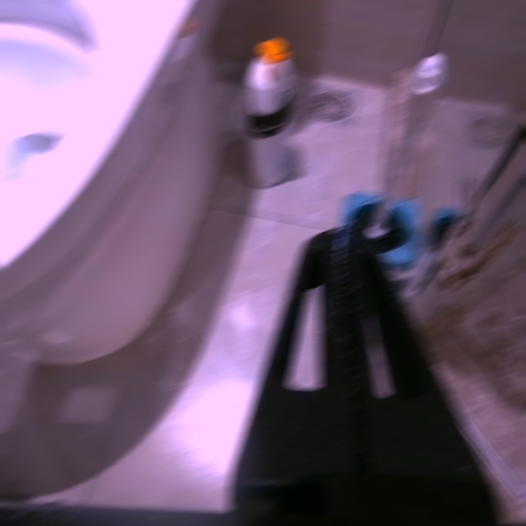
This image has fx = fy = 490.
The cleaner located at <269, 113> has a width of 62 mm.
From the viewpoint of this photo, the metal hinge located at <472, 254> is 444 mm away.
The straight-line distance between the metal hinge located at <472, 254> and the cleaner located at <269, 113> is 384 mm.
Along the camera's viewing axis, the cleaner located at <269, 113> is 699 mm out.
